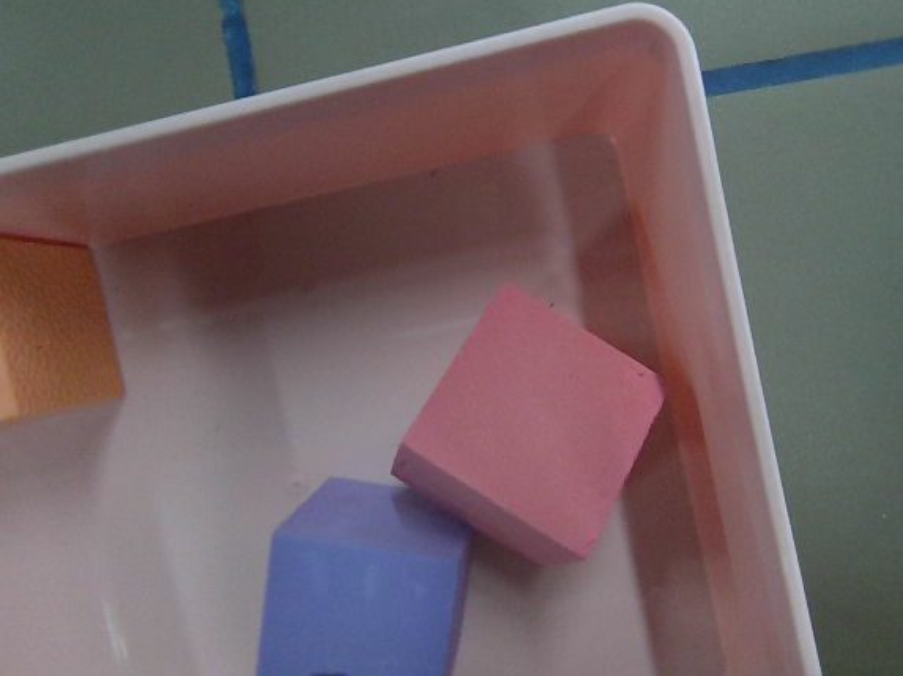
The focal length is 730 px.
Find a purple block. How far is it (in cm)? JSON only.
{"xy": [369, 561], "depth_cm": 23.0}
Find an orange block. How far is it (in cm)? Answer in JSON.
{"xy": [57, 349], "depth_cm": 26.1}
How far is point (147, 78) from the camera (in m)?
0.295
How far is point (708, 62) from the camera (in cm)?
28.0
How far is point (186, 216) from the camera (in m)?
0.280
